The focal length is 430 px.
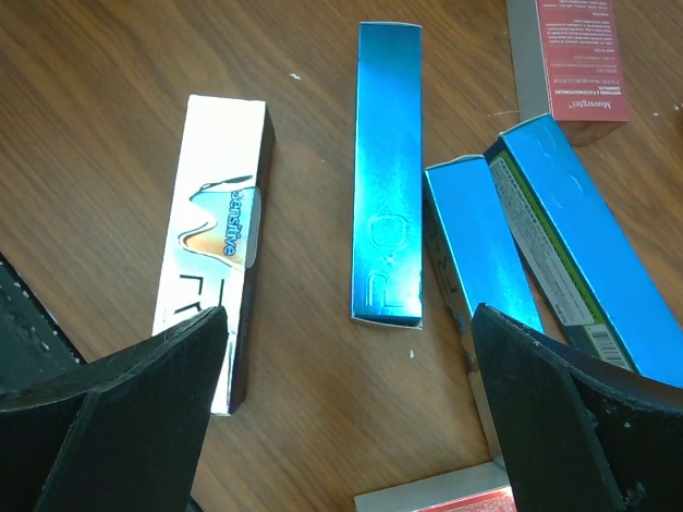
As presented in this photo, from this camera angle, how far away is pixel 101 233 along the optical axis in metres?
0.284

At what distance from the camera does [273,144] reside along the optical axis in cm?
29.9

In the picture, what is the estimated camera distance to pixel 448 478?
262 mm

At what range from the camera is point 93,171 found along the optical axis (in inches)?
11.45

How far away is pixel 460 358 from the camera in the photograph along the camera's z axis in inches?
11.22

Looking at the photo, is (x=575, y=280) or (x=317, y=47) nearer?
(x=575, y=280)

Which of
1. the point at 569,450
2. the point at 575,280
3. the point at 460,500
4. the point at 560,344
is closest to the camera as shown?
the point at 569,450

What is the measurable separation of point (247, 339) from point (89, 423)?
0.197 m

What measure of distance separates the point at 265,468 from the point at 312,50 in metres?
0.290

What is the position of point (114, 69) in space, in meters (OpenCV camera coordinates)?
(-0.159, -0.131, 0.304)

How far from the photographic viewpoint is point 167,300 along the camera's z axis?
0.241 meters

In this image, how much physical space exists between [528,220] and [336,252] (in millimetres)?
128

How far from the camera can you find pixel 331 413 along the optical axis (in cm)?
27.4

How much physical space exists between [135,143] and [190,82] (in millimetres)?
58

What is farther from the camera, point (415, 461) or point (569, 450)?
point (415, 461)

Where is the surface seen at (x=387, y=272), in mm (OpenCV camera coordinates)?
(26, 10, 241)

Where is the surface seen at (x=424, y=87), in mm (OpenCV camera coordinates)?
(62, -125, 318)

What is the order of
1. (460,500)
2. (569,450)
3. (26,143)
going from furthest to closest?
1. (26,143)
2. (460,500)
3. (569,450)

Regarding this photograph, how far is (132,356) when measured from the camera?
0.324ft

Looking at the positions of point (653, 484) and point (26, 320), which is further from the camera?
point (26, 320)

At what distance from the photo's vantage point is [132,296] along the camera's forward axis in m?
0.278

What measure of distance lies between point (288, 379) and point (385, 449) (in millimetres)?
77

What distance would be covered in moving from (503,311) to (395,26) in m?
0.188
